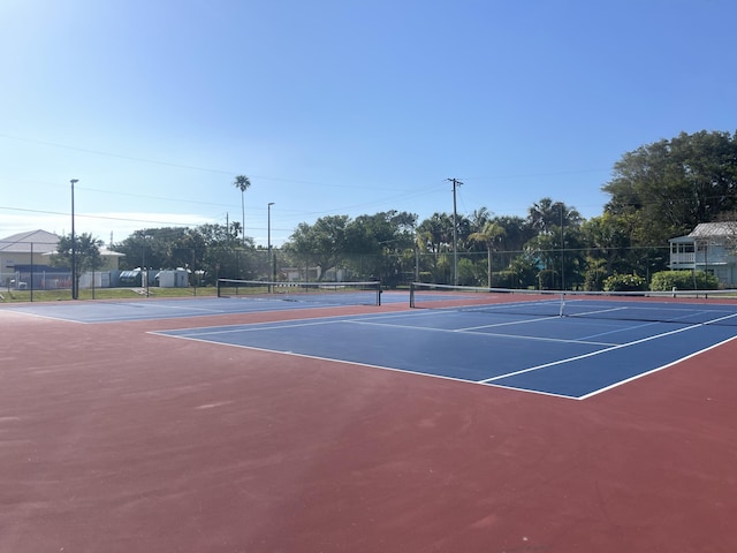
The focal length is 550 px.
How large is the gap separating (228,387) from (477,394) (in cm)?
372

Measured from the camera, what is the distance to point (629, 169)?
64.1m

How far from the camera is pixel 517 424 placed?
249 inches

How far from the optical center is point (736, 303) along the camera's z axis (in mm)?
28453

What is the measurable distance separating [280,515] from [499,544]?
5.10ft

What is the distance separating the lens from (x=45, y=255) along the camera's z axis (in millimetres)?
61781

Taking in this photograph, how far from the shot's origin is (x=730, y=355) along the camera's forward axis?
11.4 meters

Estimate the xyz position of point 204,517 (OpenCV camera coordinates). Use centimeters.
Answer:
(-119, 174, 396)

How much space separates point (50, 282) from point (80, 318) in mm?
27171

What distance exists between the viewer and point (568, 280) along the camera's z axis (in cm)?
4022

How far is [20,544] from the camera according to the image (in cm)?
358

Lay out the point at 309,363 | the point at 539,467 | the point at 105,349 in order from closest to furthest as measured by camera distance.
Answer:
the point at 539,467 → the point at 309,363 → the point at 105,349

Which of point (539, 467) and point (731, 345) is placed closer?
point (539, 467)

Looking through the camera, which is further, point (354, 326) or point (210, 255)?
point (210, 255)

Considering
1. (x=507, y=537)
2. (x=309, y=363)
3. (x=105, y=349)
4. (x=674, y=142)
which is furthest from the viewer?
(x=674, y=142)

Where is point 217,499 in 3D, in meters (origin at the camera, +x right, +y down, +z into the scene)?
(-1.18, 1.74, 4.28)

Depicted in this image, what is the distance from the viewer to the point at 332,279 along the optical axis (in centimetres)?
4903

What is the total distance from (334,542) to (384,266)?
46.0 m

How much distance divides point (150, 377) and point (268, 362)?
2.28 metres

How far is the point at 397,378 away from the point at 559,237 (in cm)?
3866

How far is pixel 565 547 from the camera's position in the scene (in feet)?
11.7

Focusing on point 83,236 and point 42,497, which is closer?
point 42,497

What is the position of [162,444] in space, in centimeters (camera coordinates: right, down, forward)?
(-212, 172, 565)
